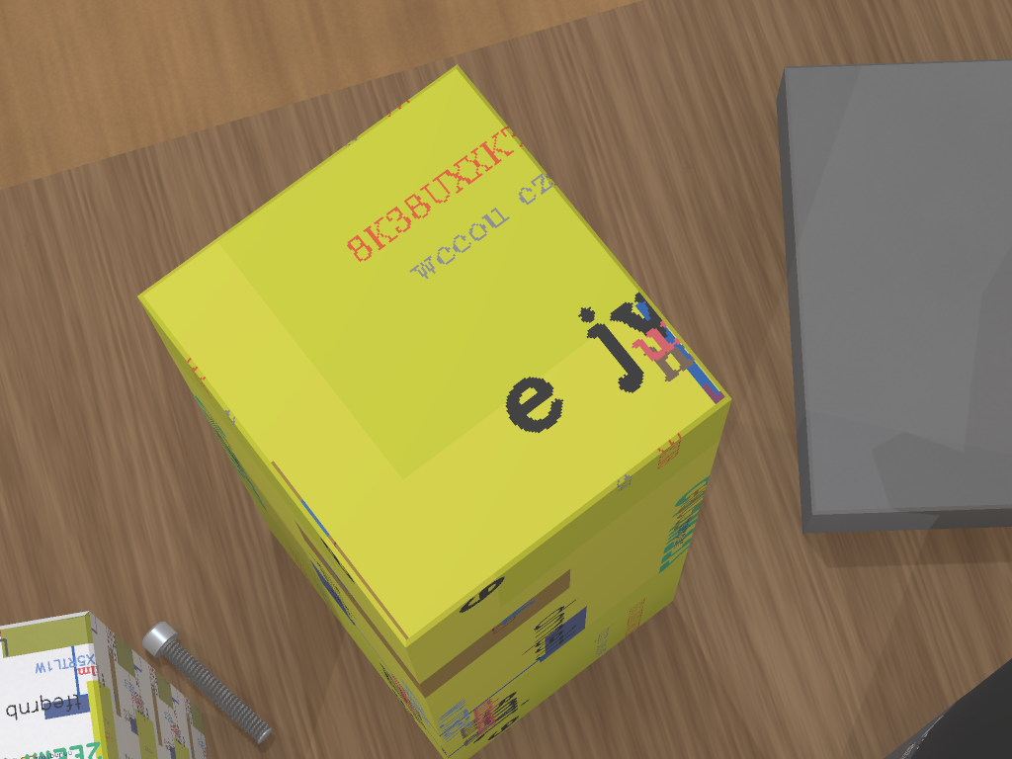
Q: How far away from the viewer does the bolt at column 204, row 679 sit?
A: 58.4 centimeters
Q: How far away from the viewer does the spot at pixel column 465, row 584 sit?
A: 39.3 centimeters
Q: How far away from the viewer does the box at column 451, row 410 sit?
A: 40.0 centimeters
